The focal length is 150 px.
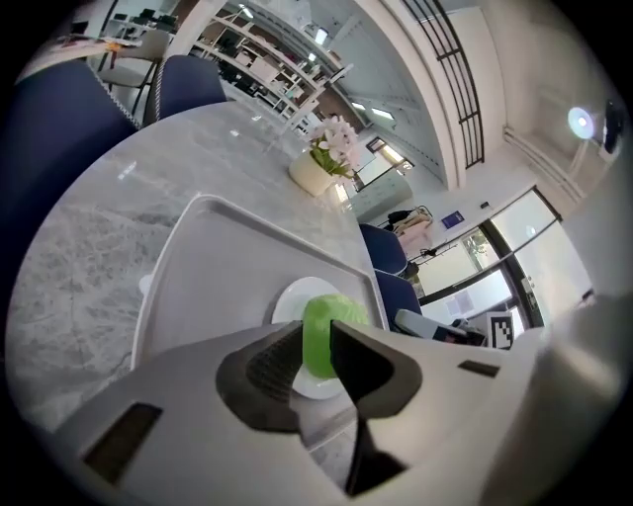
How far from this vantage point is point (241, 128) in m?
0.323

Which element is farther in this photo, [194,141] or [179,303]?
[194,141]

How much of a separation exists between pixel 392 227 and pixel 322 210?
324.9 cm

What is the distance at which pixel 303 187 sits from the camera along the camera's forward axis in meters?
0.397

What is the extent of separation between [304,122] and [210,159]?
5.151 m

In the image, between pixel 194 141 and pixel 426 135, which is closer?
pixel 194 141

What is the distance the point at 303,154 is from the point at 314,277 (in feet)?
1.068

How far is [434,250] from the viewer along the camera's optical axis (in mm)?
2472

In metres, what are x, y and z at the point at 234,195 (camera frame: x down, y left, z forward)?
(-0.086, 0.126, 0.211)

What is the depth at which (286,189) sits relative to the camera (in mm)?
337

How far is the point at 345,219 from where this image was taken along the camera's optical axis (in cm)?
54.9

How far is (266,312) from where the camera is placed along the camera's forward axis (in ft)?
0.503

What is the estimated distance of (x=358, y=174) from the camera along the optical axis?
5033 millimetres

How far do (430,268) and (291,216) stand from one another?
3.699m

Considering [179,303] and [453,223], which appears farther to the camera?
[453,223]

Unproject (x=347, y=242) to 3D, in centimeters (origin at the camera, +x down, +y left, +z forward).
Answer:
(-2.2, -10.0, 45.6)

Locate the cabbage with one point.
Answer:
(332, 312)

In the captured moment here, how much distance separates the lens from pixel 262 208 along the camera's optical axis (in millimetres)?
247
